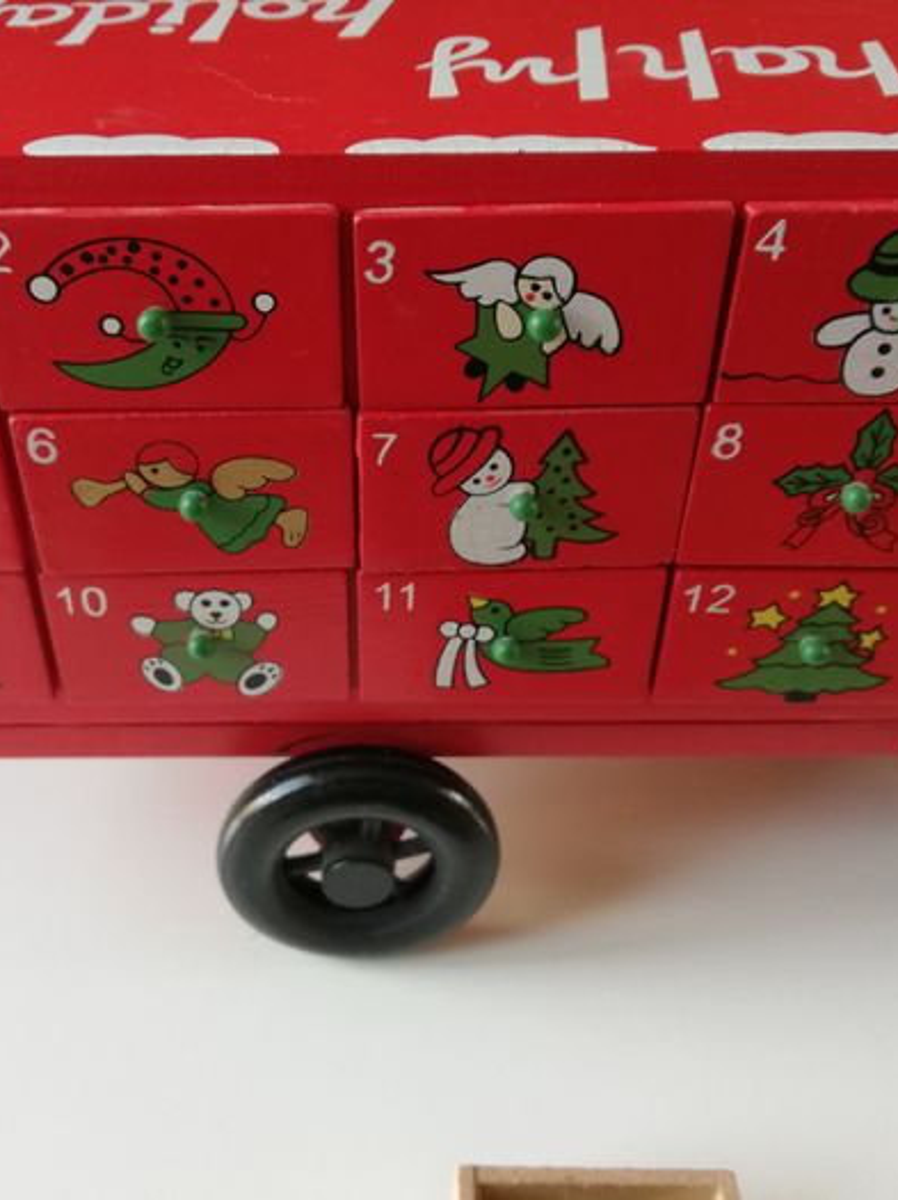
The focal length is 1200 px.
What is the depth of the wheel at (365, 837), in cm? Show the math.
Endpoints: (217, 851), (499, 851)
Real size: about 6.3 cm
Size in the image = 499 - 217 = 282 px
Depth = focal length * real size / size in the image = 1200 * 6.3 / 282 = 26.8 cm
